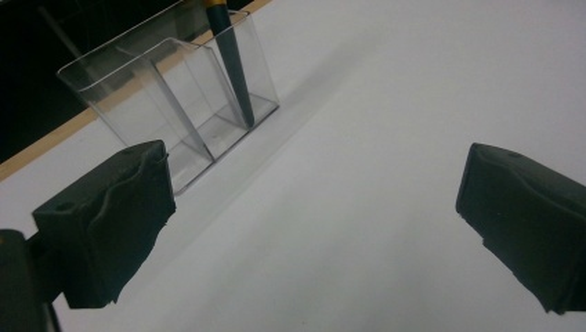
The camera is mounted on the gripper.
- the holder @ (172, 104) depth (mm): 204
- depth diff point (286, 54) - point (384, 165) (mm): 148
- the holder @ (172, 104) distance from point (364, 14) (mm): 282
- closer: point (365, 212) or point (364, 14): point (365, 212)
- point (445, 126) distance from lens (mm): 214
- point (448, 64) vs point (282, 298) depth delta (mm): 102
